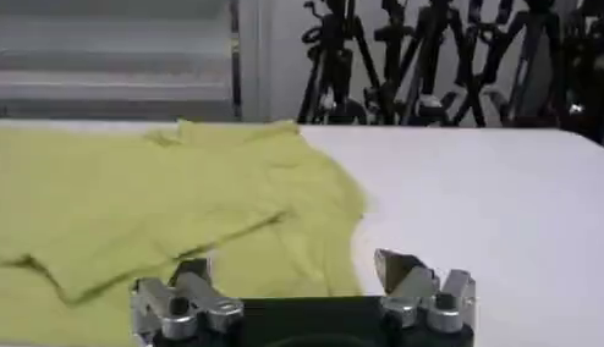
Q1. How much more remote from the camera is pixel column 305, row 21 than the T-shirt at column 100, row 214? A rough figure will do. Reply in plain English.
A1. Around 106 cm, I think.

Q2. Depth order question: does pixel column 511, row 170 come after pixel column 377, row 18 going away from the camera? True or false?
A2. False

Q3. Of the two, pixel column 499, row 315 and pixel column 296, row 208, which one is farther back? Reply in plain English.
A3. Pixel column 296, row 208 is deeper.

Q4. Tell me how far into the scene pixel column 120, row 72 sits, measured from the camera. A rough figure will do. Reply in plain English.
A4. It's 109 cm away.

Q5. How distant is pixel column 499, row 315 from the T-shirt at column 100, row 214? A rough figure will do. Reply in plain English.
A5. That's roughly 30 cm.

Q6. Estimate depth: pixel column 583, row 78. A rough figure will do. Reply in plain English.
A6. The depth is 112 cm.

